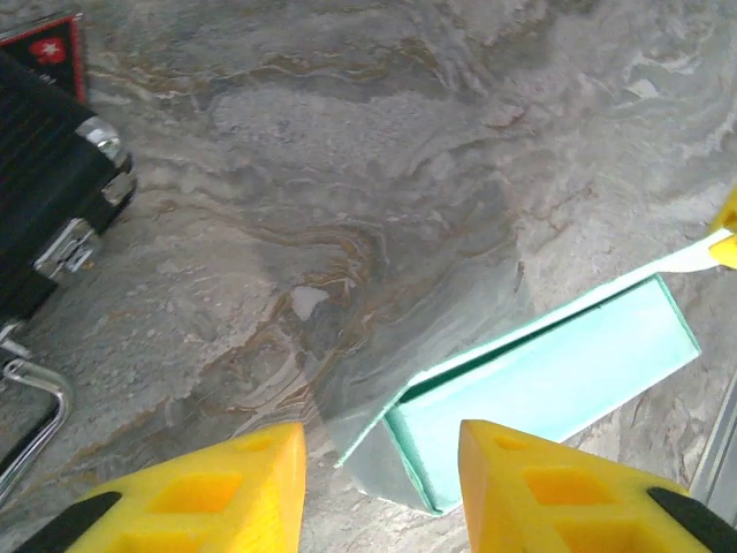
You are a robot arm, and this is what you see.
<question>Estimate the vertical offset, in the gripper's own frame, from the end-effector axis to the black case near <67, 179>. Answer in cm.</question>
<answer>up by 3.1 cm</answer>
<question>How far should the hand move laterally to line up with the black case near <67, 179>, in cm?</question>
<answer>left by 12.2 cm</answer>
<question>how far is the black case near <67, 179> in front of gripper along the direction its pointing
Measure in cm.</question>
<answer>10.3 cm</answer>
